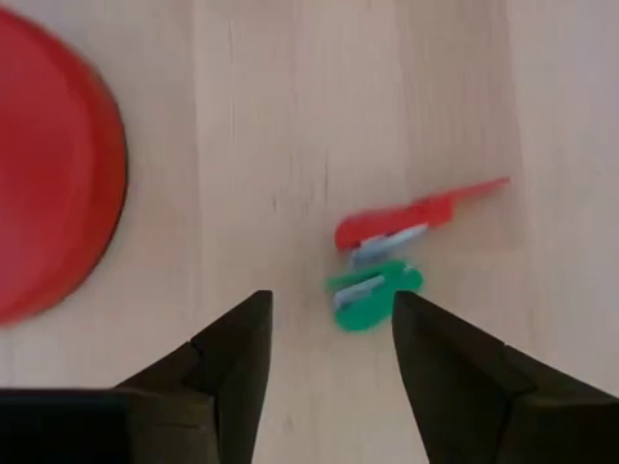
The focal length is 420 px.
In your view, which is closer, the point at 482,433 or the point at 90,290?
the point at 482,433

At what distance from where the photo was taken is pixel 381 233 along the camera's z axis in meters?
0.175

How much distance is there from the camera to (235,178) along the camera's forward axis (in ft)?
0.638

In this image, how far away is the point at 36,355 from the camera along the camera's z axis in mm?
192

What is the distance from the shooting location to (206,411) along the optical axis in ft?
0.172

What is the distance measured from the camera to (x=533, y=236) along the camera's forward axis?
185 mm

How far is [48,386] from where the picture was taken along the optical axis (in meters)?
0.191

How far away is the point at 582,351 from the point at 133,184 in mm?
214

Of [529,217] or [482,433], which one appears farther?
[529,217]

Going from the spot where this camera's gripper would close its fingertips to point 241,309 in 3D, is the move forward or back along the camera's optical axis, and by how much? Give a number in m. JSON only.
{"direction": "back", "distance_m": 0.020}

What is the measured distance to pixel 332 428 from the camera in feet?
0.600

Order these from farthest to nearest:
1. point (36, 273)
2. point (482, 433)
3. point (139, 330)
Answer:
point (139, 330) → point (36, 273) → point (482, 433)

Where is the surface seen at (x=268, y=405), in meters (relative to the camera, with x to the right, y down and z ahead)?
(-0.018, 0.078, 0.185)

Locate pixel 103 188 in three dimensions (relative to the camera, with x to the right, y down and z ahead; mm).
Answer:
(-89, -19, 176)

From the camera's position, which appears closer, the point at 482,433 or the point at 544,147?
the point at 482,433

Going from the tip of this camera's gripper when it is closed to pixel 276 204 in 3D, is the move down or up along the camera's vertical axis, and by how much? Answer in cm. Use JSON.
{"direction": "up", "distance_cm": 3.3}

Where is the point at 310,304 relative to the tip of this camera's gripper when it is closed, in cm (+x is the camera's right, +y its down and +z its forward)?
(-0.6, 1.3, 7.8)

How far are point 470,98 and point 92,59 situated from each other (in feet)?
0.598

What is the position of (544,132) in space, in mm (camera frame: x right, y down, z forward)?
(104, -44, 188)

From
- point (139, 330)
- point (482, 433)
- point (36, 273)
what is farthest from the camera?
point (139, 330)

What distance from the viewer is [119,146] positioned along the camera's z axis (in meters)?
0.186

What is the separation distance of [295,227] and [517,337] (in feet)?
0.352

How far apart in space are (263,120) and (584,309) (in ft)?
0.538

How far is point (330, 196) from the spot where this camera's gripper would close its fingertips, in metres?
0.089

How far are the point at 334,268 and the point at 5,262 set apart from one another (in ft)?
0.461

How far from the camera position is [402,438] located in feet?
0.594

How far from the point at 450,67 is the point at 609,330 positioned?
13.3 cm
